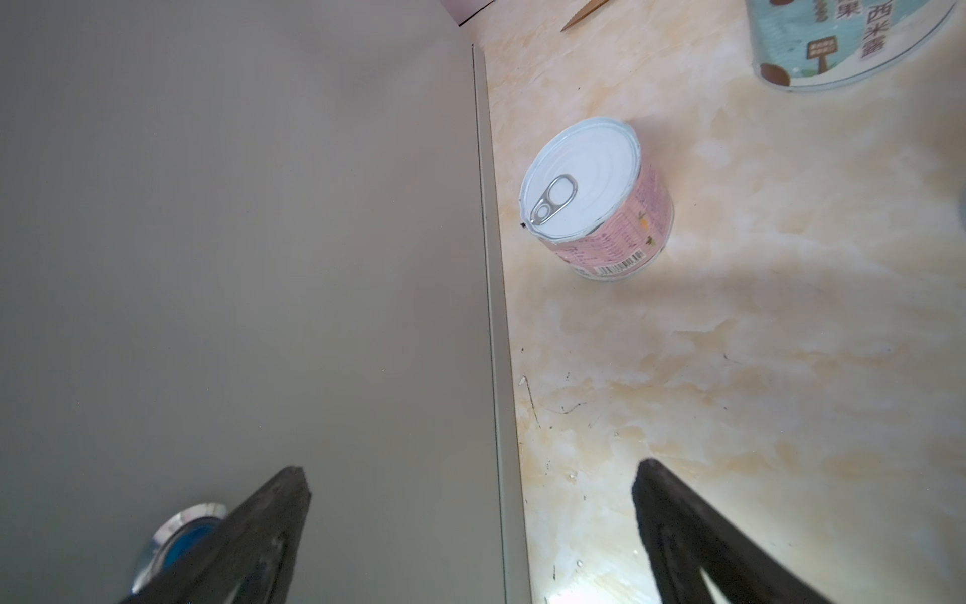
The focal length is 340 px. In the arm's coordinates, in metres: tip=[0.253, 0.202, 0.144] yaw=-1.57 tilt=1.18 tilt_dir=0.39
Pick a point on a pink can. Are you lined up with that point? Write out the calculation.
Pink can: at (595, 200)
Going straight down, the gripper lands at: (635, 493)
Error right in the picture ≈ 0.036 m, ignoring height (the point only appears left of the landing spot because of the viewpoint)
Error up in the picture ≈ 0.127 m
Picture right, in the arm's axes = (cos(yaw), sin(yaw)) = (cos(-1.57), sin(-1.57)) = (0.001, -1.000)
Picture up, in the arm's axes = (-sin(yaw), cos(yaw)) = (1.000, 0.001)
Move = error right · picture right + error up · picture up = 0.036 · (0.001, -1.000) + 0.127 · (1.000, 0.001) = (0.127, -0.036) m
Target = tip + move = (0.253, 0.202) + (0.127, -0.036) = (0.380, 0.166) m
Length of the move = √(0.127² + (-0.036)²) = 0.132 m
Lined up (within 0.02 m)? 0.132 ≥ 0.02, so no
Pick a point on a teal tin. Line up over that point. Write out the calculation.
Teal tin: at (820, 43)
Going straight down, the gripper lands at: (635, 493)
Error right in the picture ≈ 0.146 m
Error up in the picture ≈ 0.171 m
Picture right, in the arm's axes = (cos(yaw), sin(yaw)) = (cos(-1.57), sin(-1.57)) = (0.001, -1.000)
Picture up, in the arm's axes = (-sin(yaw), cos(yaw)) = (1.000, 0.001)
Move = error right · picture right + error up · picture up = 0.146 · (0.001, -1.000) + 0.171 · (1.000, 0.001) = (0.171, -0.146) m
Target = tip + move = (0.253, 0.202) + (0.171, -0.146) = (0.424, 0.056) m
Length of the move = √(0.171² + (-0.146)²) = 0.225 m
Lined up to begin with (within 0.02 m)? 0.225 ≥ 0.02, so no
